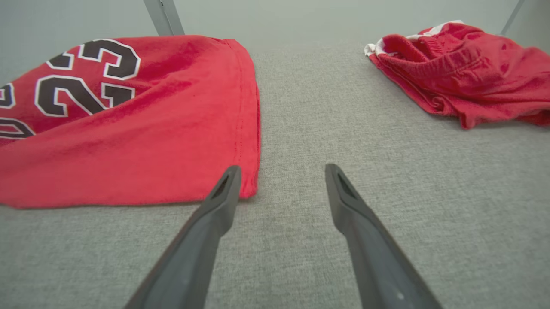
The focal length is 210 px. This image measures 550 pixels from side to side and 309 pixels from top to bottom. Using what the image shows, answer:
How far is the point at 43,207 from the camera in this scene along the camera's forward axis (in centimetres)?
14.8

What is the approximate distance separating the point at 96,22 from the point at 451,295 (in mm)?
833

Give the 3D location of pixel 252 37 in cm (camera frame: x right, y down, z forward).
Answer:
(-6.1, -32.7, 59.7)

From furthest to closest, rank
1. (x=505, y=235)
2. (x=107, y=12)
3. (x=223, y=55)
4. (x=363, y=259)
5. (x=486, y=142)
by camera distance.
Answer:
1. (x=107, y=12)
2. (x=223, y=55)
3. (x=486, y=142)
4. (x=505, y=235)
5. (x=363, y=259)

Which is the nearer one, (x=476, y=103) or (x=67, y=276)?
(x=67, y=276)

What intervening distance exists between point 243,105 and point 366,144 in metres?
0.114

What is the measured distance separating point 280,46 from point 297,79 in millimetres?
117

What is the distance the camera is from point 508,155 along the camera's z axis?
15.0 cm

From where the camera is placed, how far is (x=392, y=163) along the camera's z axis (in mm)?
152

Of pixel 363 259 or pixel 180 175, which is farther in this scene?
pixel 180 175

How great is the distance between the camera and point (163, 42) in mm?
252

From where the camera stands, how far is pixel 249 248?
0.401 ft

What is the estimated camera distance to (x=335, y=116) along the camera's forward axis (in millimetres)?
188

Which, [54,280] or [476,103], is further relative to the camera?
[476,103]

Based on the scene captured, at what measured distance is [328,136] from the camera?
0.173 metres

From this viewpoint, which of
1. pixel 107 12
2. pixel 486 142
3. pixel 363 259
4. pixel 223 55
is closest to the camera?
pixel 363 259

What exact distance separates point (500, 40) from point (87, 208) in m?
0.412

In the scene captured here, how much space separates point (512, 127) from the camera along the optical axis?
16.7cm

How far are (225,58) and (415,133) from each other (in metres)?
0.239

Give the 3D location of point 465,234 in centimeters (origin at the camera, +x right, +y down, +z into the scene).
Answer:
(11.0, 4.8, 11.8)

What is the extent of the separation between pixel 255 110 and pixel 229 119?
0.026m

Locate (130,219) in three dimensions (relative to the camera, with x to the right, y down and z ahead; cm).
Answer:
(-9.6, 4.4, 13.9)

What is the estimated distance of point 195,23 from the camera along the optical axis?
0.563 metres
